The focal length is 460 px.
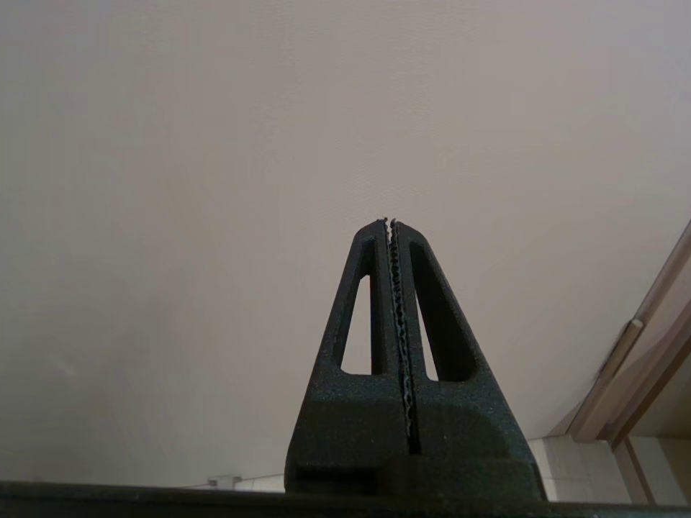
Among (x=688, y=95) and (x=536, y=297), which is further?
(x=536, y=297)

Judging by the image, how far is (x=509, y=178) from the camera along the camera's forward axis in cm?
43.8

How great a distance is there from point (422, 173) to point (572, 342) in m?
0.363

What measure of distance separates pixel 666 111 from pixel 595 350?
359 mm

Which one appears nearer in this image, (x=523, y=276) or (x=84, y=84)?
(x=84, y=84)

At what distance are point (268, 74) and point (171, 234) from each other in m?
0.190

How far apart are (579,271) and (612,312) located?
10.4cm

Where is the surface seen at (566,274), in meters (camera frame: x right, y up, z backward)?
(0.252, -0.018, -0.532)

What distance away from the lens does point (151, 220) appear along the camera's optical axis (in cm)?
44.2

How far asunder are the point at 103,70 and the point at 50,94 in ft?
0.165

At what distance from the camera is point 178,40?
33.7cm

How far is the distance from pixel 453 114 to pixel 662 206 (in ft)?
0.817

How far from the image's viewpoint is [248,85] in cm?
36.1

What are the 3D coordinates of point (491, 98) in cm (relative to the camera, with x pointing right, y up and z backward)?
(11.9, 13.2, -38.3)

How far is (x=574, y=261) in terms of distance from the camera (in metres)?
0.517

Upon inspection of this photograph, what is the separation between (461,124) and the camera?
0.396 metres

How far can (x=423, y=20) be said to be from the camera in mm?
339

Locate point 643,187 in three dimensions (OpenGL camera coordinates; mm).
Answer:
(287, 69, -449)

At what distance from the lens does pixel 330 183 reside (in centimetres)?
42.6

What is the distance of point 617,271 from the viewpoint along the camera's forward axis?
1.744 ft
